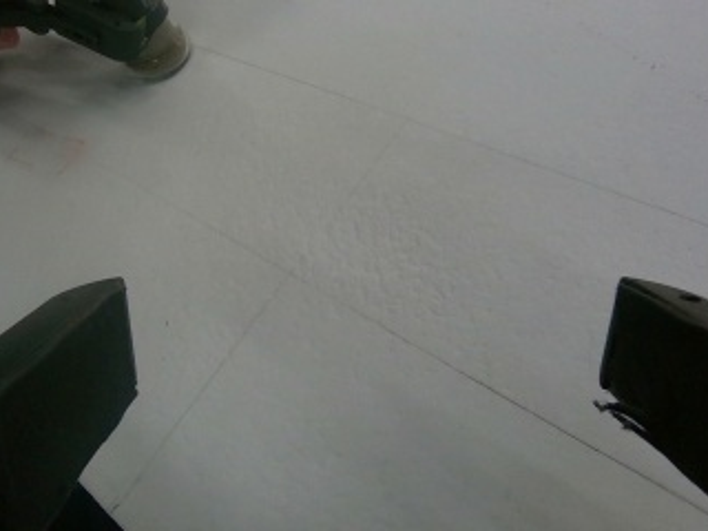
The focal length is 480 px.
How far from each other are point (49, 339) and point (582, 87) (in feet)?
0.760

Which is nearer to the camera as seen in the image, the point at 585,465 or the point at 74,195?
the point at 585,465

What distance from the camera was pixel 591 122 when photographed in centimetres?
21.2

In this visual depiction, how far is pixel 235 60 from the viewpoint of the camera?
0.264 m

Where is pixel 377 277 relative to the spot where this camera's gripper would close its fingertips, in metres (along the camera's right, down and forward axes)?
(0.008, -0.002, 0.078)

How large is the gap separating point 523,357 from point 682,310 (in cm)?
9.3

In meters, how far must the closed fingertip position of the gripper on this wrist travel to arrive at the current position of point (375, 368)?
0.069

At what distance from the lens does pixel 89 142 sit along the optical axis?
0.252 meters

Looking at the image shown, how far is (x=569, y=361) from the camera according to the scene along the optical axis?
16.7 centimetres

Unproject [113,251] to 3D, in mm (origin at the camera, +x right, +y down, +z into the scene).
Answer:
(-112, -7, 216)

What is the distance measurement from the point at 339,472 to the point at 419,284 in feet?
0.242

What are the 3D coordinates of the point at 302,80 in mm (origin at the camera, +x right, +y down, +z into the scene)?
(-27, -96, 249)

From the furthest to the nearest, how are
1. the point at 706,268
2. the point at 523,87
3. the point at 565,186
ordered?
the point at 523,87, the point at 565,186, the point at 706,268

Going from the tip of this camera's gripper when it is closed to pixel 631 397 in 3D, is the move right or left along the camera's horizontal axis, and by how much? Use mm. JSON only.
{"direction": "right", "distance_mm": 49}

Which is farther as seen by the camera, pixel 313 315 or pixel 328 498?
pixel 313 315

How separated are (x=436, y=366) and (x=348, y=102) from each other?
5.36 inches

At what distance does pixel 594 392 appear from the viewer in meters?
0.162

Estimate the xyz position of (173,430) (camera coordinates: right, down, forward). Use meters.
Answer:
(-0.067, 0.061, 0.174)

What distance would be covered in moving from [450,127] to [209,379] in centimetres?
15.0

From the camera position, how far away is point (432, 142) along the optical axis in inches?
8.58

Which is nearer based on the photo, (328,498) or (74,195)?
(328,498)

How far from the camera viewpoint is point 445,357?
0.173m

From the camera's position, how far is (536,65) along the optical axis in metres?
0.231

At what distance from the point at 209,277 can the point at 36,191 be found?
12.0cm

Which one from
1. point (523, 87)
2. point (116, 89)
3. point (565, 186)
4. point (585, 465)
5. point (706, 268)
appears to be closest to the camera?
point (585, 465)

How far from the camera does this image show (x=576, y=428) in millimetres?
158

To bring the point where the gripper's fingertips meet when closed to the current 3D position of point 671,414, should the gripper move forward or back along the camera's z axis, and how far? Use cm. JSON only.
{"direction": "back", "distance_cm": 3.1}
